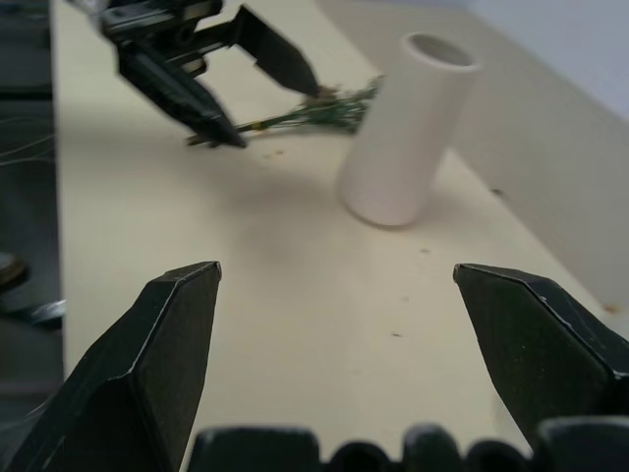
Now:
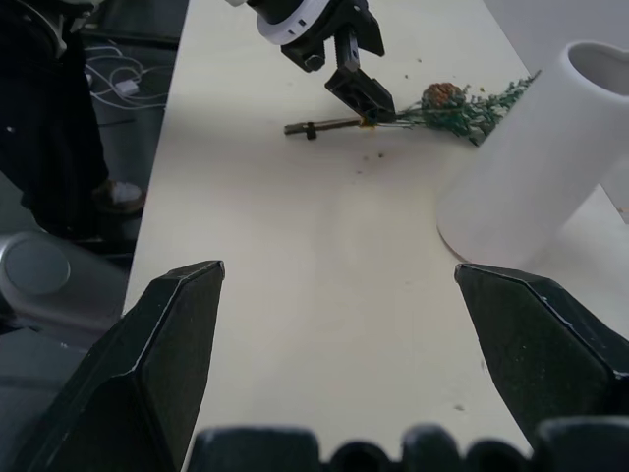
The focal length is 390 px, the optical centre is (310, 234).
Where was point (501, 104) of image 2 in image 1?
[367, 97]
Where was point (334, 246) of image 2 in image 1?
[258, 234]
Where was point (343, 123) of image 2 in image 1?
[239, 129]
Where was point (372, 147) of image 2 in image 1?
[270, 146]
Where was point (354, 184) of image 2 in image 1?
[262, 179]
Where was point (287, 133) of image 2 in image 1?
[190, 144]
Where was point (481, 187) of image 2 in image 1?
[370, 158]
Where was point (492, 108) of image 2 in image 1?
[361, 101]
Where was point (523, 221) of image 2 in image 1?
[408, 179]
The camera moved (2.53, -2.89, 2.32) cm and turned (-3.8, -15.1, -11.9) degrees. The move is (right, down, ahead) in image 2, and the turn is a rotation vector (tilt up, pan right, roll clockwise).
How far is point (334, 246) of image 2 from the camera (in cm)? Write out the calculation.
Match in image 1: (258, 234)
Lens distortion: small
Without the rotation = (258, 234) rotated by (3.8, 15.1, 11.9) degrees = (365, 208)
Shift in y = 208 - 246 = -38 px
Pixels from centre = 208 - 234 = -26 px
Depth = (focal length * move down - pixels from centre * move ahead) / shift = (390 * (-2.89) - (-26) * 2.32) / (-38) = (-1127.1 - (-60.32)) / (-38) = -1066.78 / (-38) = 28.1 cm
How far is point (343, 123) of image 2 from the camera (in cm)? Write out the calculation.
Match in image 1: (239, 129)
Lens distortion: small
Without the rotation = (239, 129) rotated by (3.8, 15.1, 11.9) degrees = (368, 100)
Shift in x = 368 - 343 = 25 px
Pixels from centre = 368 - 310 = 58 px
Depth = (focal length * move right - pixels from centre * move ahead) / shift = (390 * 2.53 - 58 * 2.32) / 25 = (986.7 - 134.56) / 25 = 852.14 / 25 = 34.1 cm
